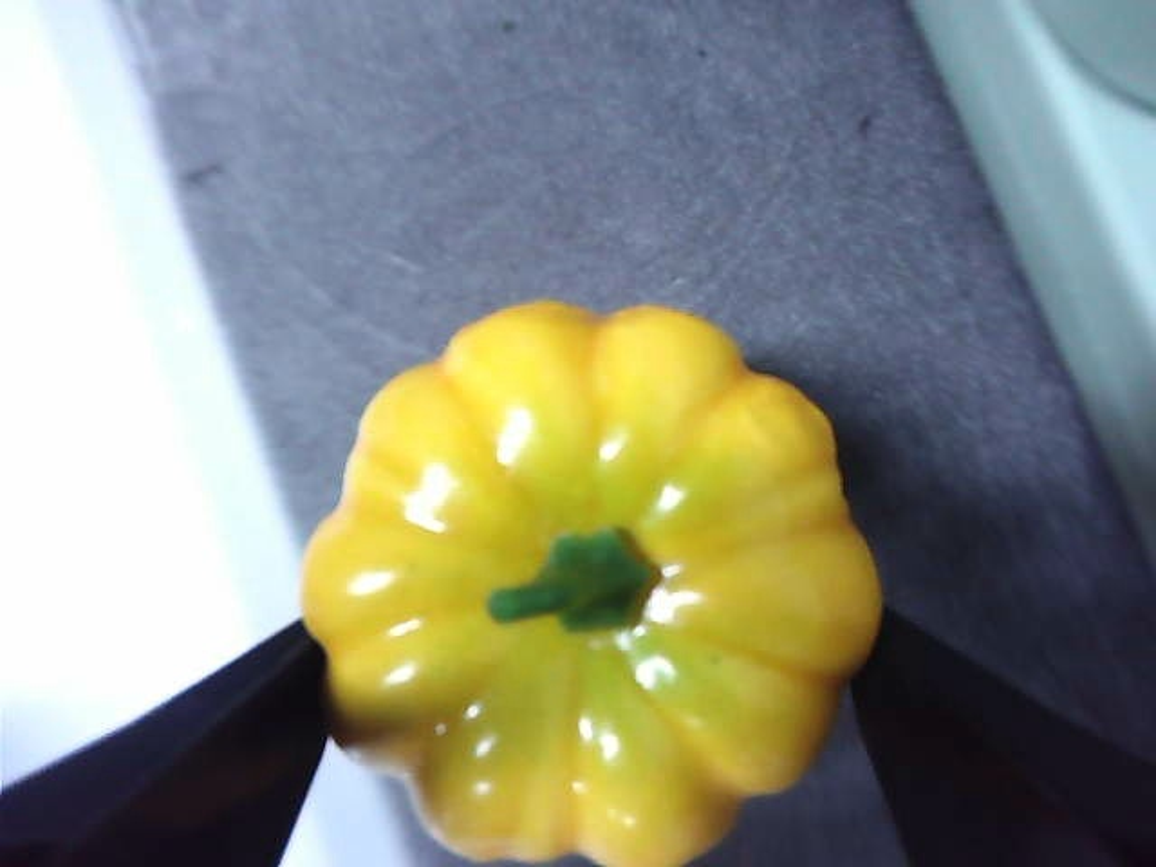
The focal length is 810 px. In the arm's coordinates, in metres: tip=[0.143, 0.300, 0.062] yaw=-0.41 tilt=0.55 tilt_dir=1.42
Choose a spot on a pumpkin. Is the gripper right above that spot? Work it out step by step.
Pumpkin: pixel (589, 577)
Going straight down, the gripper lands at: (598, 626)
Offset right in the image ≈ 0.003 m
Offset up in the image ≈ 0.008 m
Image right, in the arm's axes = (cos(yaw), sin(yaw)) = (cos(-0.41), sin(-0.41)) = (0.917, -0.399)
Image up, in the arm's axes = (-sin(yaw), cos(yaw)) = (0.399, 0.917)
Move = offset right × image right + offset up × image up = 0.003 × (0.917, -0.399) + 0.008 × (0.399, 0.917) = (0.006, 0.006) m
Goal = tip + move = (0.143, 0.300) + (0.006, 0.006) = (0.149, 0.306) m
Distance to move = √(0.006² + 0.006²) = 0.008 m
Lined up (within 0.02 m)? 0.008 < 0.02, so yes
